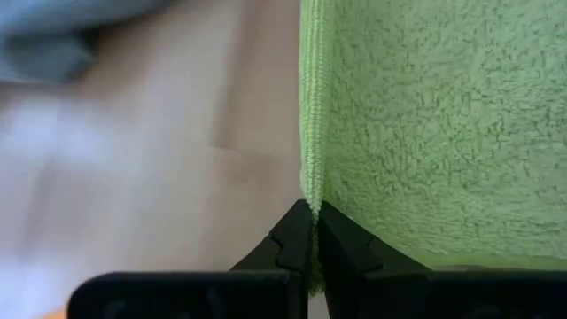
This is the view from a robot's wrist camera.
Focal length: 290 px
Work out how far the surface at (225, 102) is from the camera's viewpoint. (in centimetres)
about 14.0 centimetres
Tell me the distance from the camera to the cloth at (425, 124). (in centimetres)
about 11.3 centimetres
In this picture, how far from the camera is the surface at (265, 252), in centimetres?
about 6.6 centimetres
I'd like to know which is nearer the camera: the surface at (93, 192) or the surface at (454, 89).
the surface at (454, 89)
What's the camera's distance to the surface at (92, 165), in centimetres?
about 14.9 centimetres
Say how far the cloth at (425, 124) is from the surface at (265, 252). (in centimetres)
about 8.5 centimetres
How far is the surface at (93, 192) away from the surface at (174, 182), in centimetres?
about 4.7 centimetres
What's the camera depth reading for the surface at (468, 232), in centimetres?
about 10.9 centimetres
